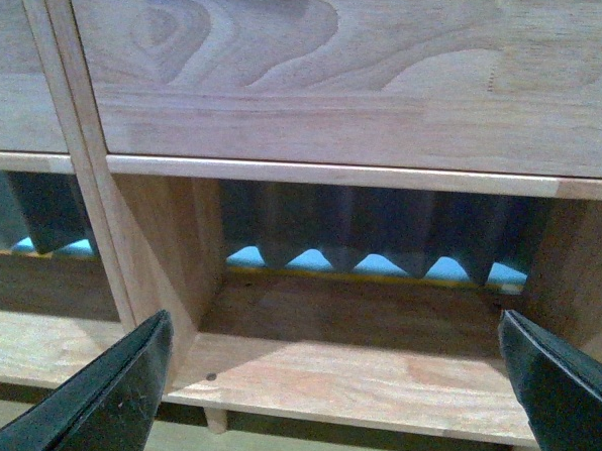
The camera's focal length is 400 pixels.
Query: Does the camera see point column 452, row 257 at a greater distance than the central uprights at column 78, row 160? Reply YES or NO.
Result: YES
Query: How far off is point column 113, row 82 from the central uprights at column 78, row 160? A rough figure will do.
Result: Approximately 9 cm.
Query: How distant is point column 187, row 168 from point column 54, row 87? A rough figure will do.
Result: Best guess: 13 cm.
